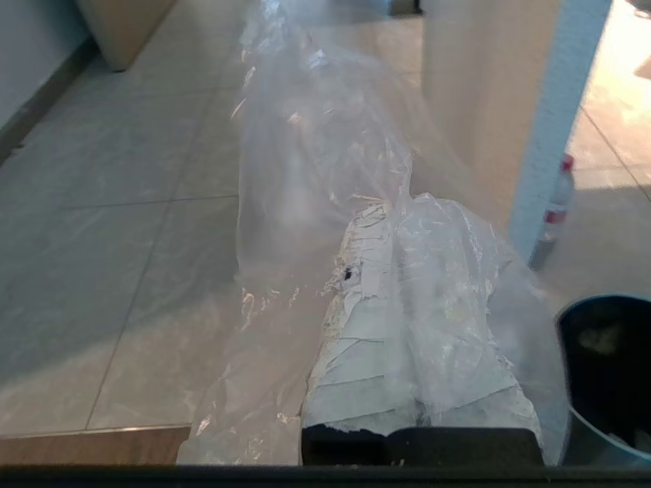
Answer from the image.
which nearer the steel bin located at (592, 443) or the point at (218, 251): The steel bin located at (592, 443).
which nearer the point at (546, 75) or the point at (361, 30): The point at (546, 75).
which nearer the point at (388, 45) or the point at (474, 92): The point at (474, 92).
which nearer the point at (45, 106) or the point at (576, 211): The point at (576, 211).
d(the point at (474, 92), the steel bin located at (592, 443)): 410 mm.
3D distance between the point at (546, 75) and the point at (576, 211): 822 mm.
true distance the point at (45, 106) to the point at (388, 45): 1289 mm.
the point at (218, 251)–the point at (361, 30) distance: 1297 mm.
